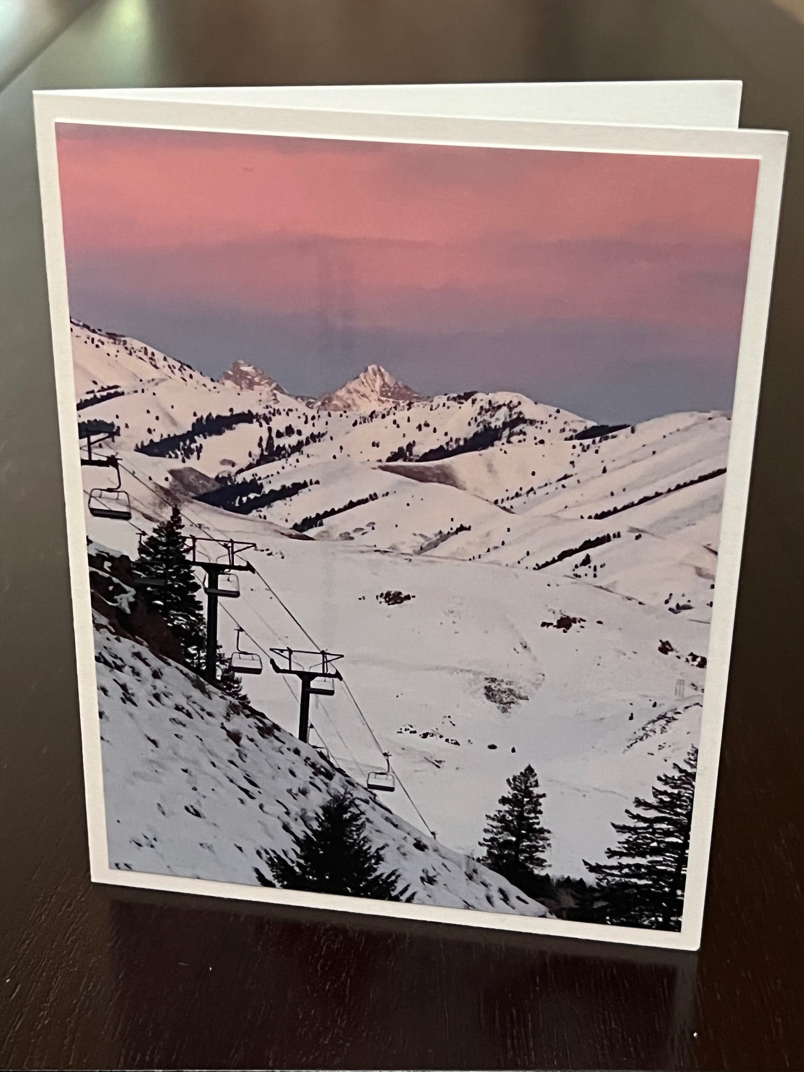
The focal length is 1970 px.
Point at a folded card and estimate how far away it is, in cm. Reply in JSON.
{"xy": [409, 488], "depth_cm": 32.7}
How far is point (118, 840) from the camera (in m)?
0.358
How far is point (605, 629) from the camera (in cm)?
33.2
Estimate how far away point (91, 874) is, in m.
0.360
